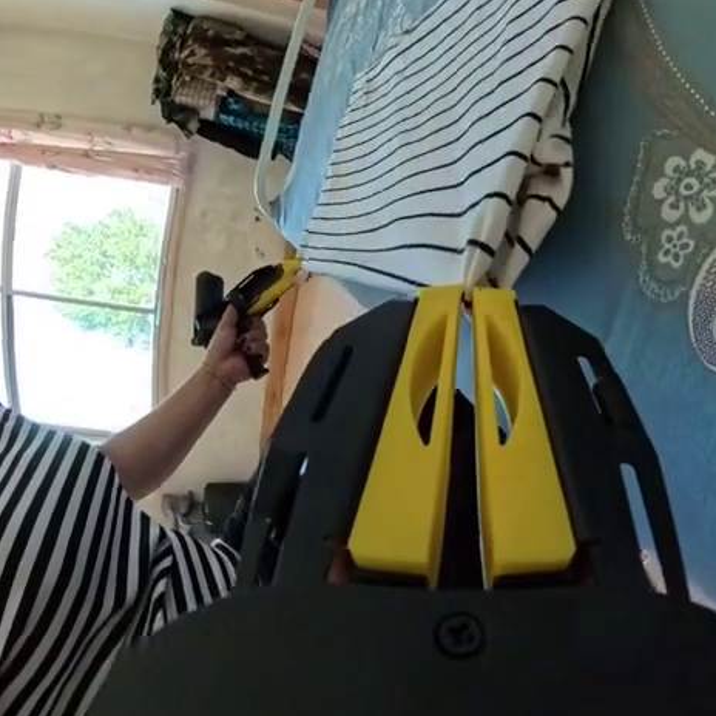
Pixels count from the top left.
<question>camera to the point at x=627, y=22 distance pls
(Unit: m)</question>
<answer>That's 0.17 meters.</answer>
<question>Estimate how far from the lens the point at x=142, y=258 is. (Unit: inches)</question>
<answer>About 131 inches from the camera.</answer>
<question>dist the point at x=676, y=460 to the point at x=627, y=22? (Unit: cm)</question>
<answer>The distance is about 26 centimeters.</answer>
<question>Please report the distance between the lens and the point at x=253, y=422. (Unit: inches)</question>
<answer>158 inches.</answer>
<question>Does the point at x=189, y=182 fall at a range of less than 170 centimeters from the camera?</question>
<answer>No.</answer>
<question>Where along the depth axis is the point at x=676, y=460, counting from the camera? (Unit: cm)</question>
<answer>Close to 15 centimeters.</answer>
